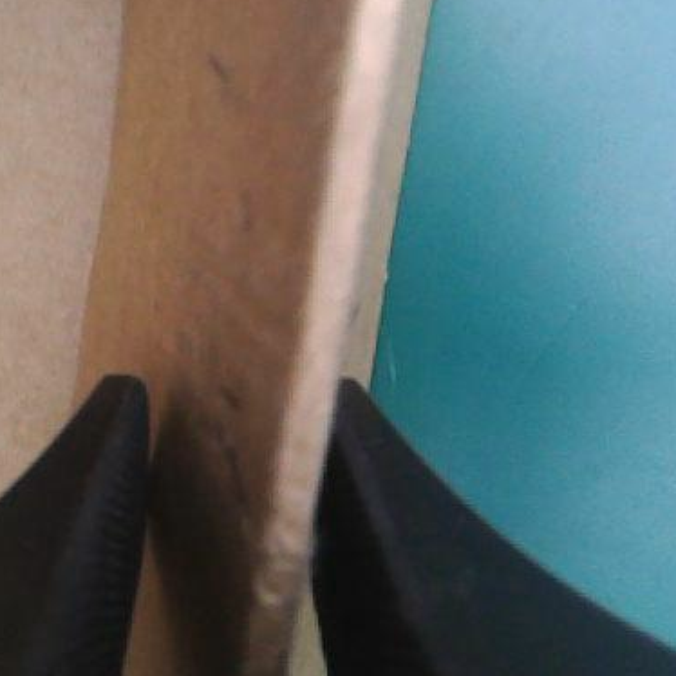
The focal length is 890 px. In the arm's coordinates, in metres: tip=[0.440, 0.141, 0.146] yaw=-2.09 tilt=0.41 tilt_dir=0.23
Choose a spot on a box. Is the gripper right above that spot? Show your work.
Box: at (29, 103)
Where the gripper would land: (228, 440)
Offset right in the picture ≈ -0.062 m
Offset up in the picture ≈ 0.048 m
Picture right, in the arm's axes = (cos(yaw), sin(yaw)) = (cos(-2.09), sin(-2.09)) = (-0.496, -0.868)
Picture up, in the arm's axes = (-sin(yaw), cos(yaw)) = (0.868, -0.496)
Move = offset right · picture right + offset up · picture up = -0.062 · (-0.496, -0.868) + 0.048 · (0.868, -0.496) = (0.072, 0.030) m
Target = tip + move = (0.440, 0.141) + (0.072, 0.030) = (0.512, 0.171) m
Distance to move = √(0.072² + 0.030²) = 0.078 m
Lined up (within 0.02 m)? 0.078 ≥ 0.02, so no
